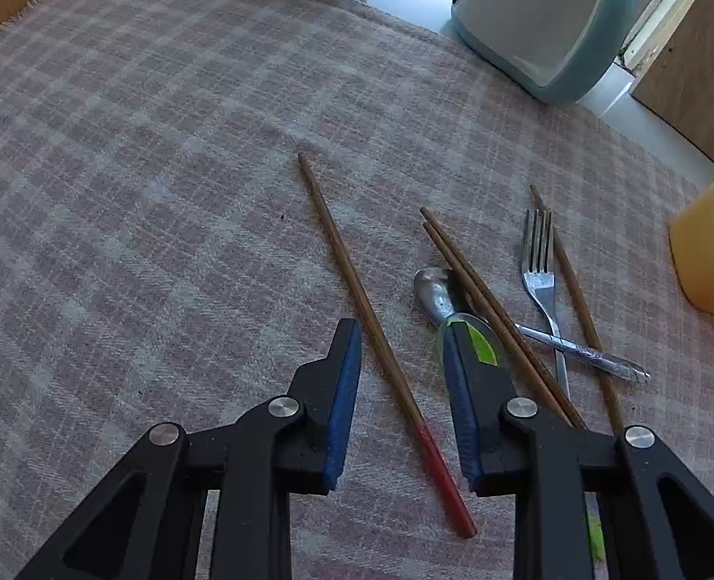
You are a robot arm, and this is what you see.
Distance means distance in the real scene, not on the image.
Between pixel (621, 177) and pixel (335, 559), the distance is 35 cm.
Between pixel (516, 54) and pixel (707, 60), the distance is 29 cm.
Between pixel (601, 70) and pixel (699, 435), the distance is 29 cm.
The distance from the camera to pixel (707, 60) comes out to 27 cm.
The scene depth at pixel (516, 54) is 27 cm.
Looking at pixel (621, 177) and pixel (699, 435), the camera sits closer to pixel (699, 435).
The range from the camera to pixel (601, 70) is 22 cm.
